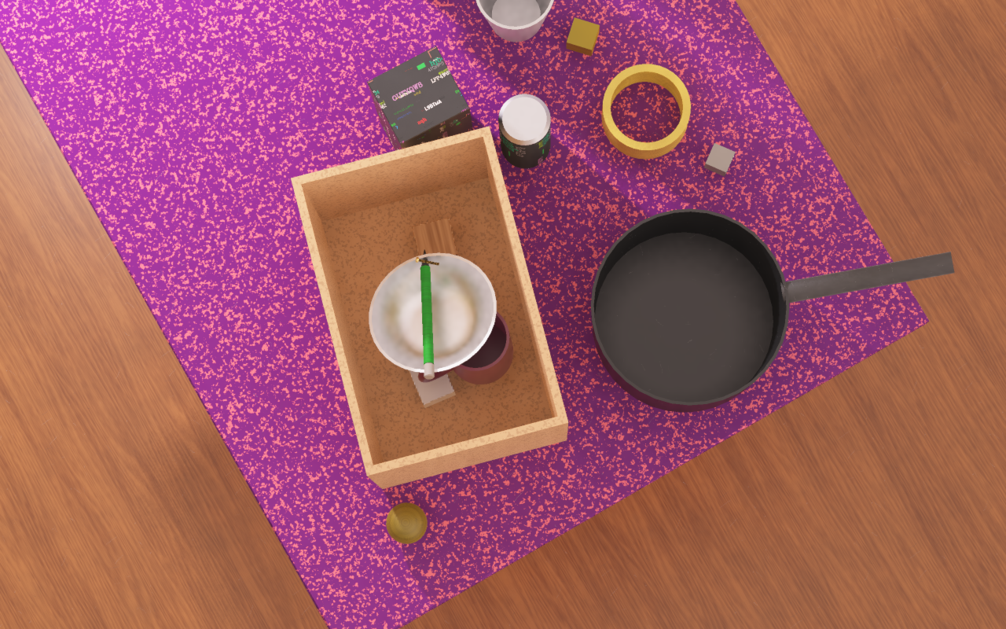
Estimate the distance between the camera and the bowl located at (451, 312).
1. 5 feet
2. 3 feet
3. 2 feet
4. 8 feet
4
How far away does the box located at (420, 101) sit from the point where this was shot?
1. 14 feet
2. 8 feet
2
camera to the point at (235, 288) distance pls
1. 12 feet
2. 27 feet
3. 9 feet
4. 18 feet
3
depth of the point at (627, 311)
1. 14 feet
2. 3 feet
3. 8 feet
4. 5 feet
3
